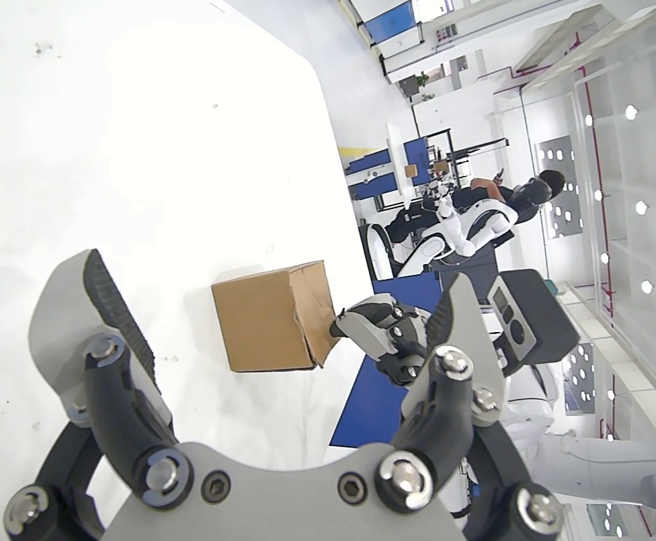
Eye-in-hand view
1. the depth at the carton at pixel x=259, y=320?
26.8 cm
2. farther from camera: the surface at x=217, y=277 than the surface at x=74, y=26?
yes
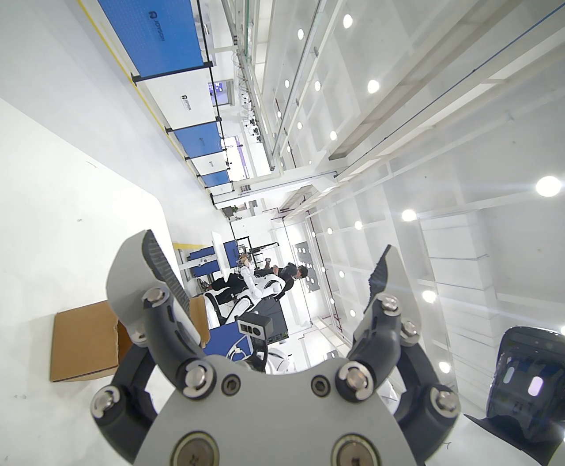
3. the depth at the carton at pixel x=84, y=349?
23.3 cm
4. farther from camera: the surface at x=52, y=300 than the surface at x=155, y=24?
no
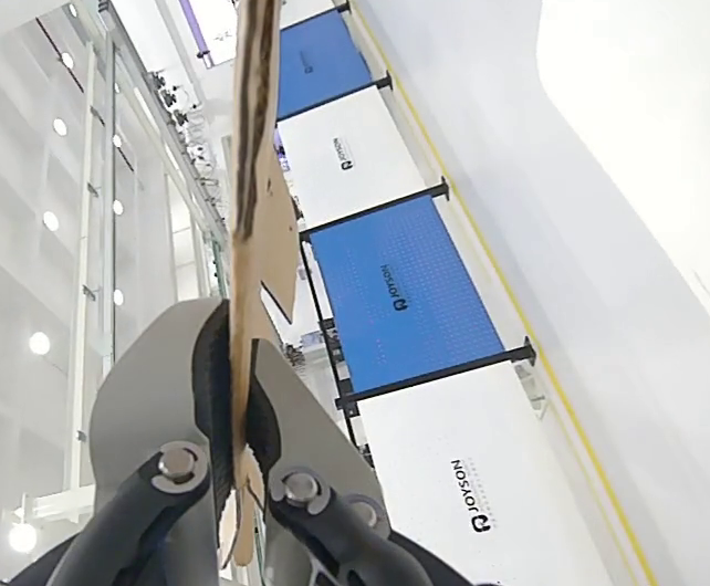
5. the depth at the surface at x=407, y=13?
366.9 cm
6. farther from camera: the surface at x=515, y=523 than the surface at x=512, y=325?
no
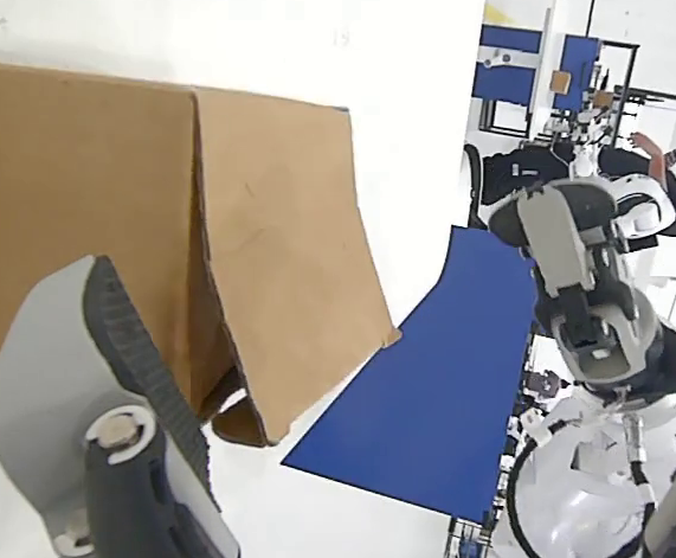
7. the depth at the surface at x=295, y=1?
30.0 cm
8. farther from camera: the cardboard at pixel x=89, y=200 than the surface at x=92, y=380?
yes
